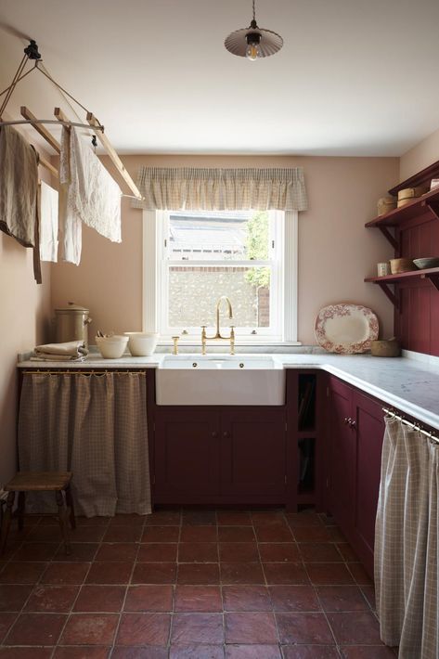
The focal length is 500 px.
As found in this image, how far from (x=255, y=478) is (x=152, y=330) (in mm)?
1339

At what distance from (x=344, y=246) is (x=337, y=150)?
69cm

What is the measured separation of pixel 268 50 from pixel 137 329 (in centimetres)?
227

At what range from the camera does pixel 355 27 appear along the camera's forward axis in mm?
2094

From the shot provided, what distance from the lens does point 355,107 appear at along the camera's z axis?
113 inches

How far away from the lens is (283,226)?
12.4ft

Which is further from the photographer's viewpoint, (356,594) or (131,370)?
(131,370)

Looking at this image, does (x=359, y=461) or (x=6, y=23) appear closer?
(x=6, y=23)

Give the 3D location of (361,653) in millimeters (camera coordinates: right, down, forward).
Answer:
(527, 1203, 1845)

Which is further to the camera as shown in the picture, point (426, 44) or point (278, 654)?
point (426, 44)

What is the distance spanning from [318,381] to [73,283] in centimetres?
195

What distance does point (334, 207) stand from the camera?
377cm

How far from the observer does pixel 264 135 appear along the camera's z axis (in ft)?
10.9

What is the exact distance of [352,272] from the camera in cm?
379

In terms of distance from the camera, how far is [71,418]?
10.2 ft

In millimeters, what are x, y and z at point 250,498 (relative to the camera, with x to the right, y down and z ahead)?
(193, 1067, 3135)

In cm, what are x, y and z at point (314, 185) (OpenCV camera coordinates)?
(72, -109, 376)

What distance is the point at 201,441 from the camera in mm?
3111

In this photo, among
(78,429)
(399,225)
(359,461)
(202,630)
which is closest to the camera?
(202,630)

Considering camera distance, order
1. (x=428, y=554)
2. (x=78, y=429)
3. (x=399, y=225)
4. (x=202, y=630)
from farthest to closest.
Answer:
(x=399, y=225), (x=78, y=429), (x=202, y=630), (x=428, y=554)

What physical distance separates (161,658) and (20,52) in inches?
104

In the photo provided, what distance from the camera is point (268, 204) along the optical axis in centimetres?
370

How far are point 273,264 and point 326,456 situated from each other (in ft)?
4.97
